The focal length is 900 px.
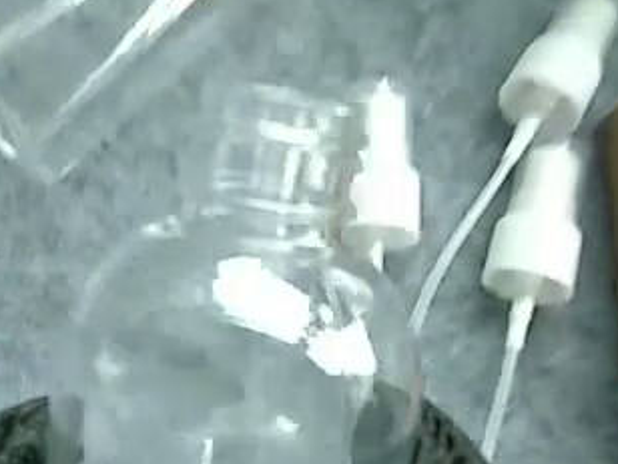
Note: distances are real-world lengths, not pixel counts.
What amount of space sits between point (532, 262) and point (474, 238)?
23mm

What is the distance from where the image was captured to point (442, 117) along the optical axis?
0.879 feet

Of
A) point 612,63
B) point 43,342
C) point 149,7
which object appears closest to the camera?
point 43,342

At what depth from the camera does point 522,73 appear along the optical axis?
0.258 metres

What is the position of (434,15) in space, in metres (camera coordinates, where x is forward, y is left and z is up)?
(0.275, -0.037, 0.064)

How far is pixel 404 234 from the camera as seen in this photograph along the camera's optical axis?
237mm

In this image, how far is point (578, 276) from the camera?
26.6 centimetres

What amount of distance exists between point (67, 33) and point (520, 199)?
13.2 cm

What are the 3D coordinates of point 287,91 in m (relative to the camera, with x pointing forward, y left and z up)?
(0.258, 0.006, 0.040)

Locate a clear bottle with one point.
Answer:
[243,348]

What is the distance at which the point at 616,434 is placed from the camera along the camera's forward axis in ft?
0.843

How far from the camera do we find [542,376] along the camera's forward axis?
10.07 inches

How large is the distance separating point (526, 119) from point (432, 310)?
0.193ft

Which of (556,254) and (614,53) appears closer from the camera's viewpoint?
(556,254)

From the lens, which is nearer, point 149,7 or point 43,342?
point 43,342

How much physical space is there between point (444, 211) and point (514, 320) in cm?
3.7

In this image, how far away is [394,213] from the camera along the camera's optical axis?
23.4 centimetres

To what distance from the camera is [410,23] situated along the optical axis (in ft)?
0.895
